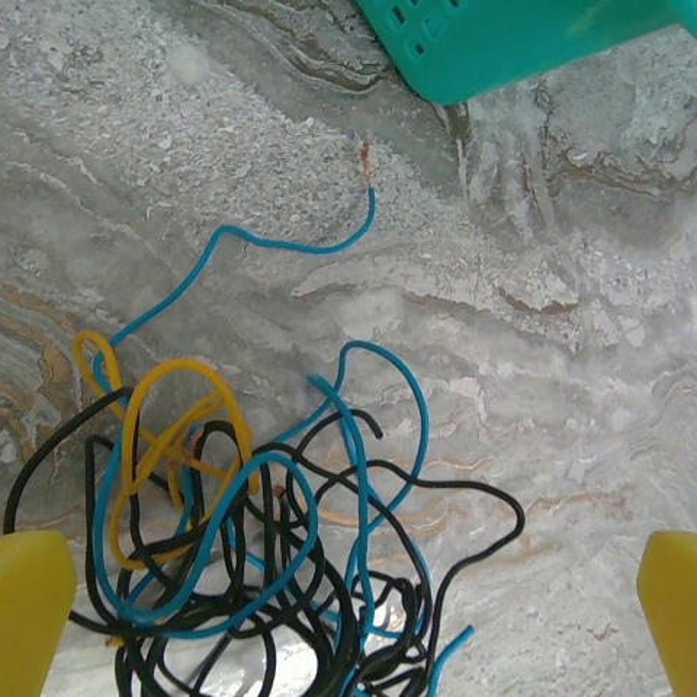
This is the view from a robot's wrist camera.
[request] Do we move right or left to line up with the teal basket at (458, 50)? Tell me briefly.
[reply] From what I can see, right.
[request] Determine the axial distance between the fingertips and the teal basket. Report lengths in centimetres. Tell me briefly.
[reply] Still 11.9cm.
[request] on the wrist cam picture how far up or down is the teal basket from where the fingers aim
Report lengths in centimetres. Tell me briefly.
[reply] About 7.9cm up.
